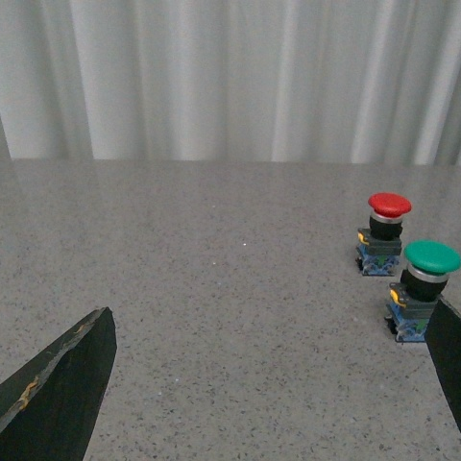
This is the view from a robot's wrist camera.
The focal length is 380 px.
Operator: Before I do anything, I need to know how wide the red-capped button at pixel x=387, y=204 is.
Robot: 3.5 cm
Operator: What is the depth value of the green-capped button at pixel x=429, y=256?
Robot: 27.5 cm
